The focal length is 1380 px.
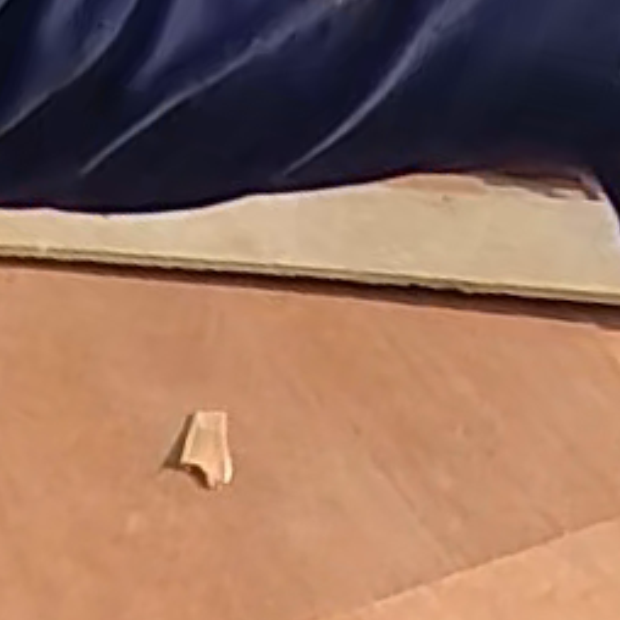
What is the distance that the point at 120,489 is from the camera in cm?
71.1

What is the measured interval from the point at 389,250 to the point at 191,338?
133 millimetres

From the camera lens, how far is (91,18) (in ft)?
1.03

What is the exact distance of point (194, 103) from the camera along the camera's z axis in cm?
32.3

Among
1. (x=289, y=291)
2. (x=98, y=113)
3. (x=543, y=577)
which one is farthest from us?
(x=289, y=291)

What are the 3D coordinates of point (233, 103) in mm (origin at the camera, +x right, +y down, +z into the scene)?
(-18, -48, 324)

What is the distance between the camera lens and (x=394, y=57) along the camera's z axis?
32.2 centimetres

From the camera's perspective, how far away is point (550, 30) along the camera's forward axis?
329mm

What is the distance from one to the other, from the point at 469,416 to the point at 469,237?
127 millimetres

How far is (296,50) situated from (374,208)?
21.04 inches

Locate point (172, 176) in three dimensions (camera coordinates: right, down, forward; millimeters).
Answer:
(-35, -33, 347)

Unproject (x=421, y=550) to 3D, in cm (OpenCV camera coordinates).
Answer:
(5.6, 12.1, 69.5)

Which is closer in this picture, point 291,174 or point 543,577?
point 291,174

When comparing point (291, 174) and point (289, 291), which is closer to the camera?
point (291, 174)

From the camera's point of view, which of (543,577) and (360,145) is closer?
(360,145)

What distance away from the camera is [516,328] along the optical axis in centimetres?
81.8

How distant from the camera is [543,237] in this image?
2.771 feet

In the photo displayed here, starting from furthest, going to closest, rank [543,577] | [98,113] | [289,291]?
[289,291] > [543,577] > [98,113]

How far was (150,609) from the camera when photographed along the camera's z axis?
0.66m

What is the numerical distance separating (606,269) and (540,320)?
0.05m

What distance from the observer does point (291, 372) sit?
78.7 centimetres

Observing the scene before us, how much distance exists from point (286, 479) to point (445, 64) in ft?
1.39

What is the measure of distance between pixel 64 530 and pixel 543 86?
424 mm
